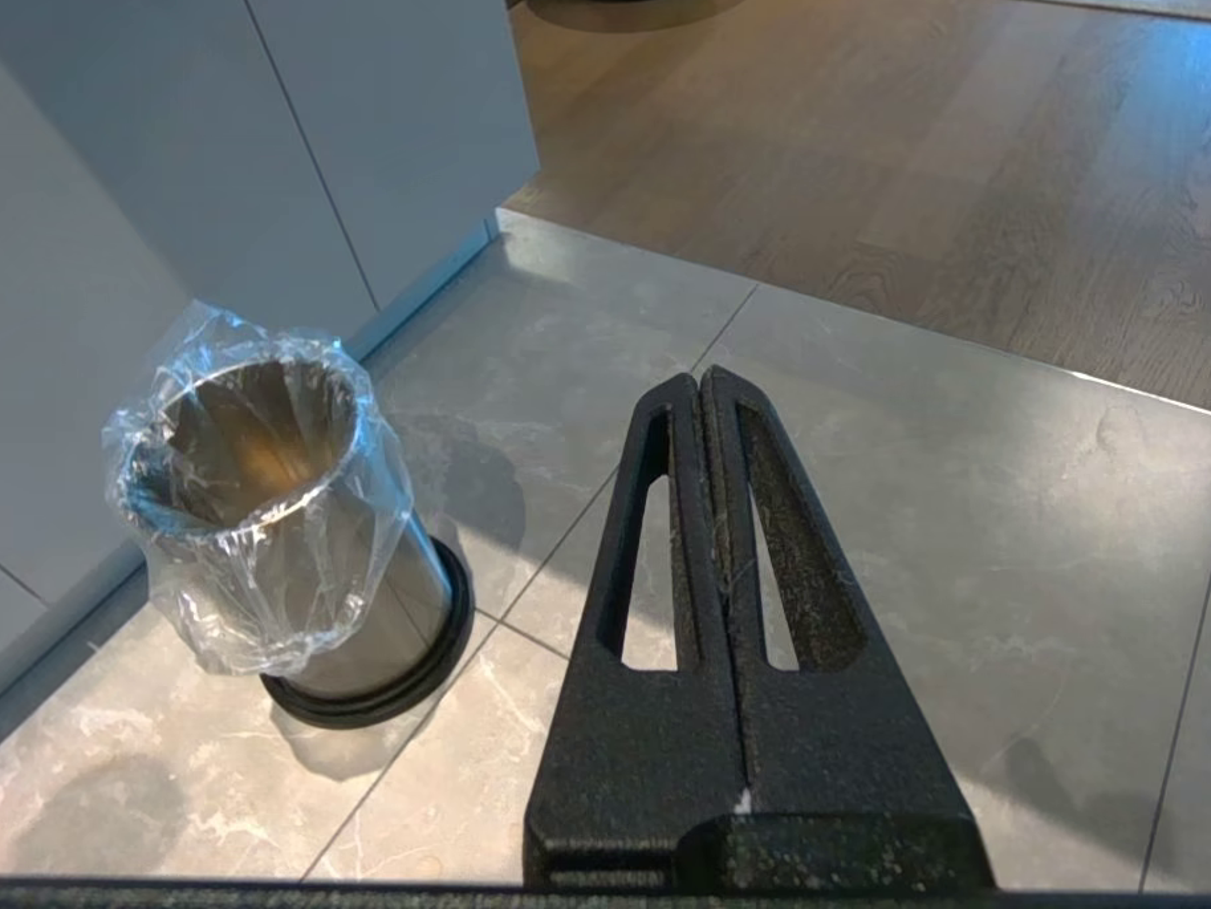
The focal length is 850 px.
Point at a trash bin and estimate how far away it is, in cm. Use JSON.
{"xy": [291, 536], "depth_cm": 63.5}
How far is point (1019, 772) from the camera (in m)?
0.725
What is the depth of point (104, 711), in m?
0.860
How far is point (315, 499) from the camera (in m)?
0.637
